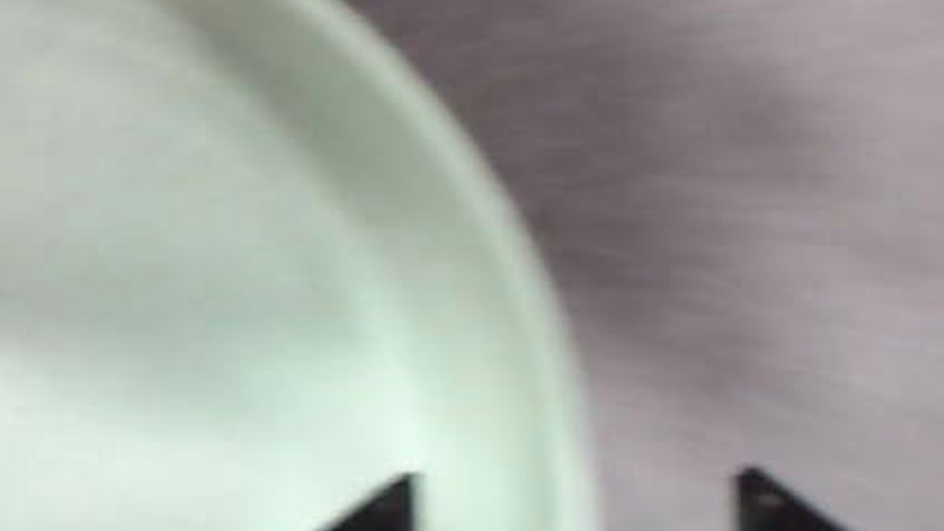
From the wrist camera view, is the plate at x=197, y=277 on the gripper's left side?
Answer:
Yes
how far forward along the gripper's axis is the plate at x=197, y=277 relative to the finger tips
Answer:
About 0.043 m
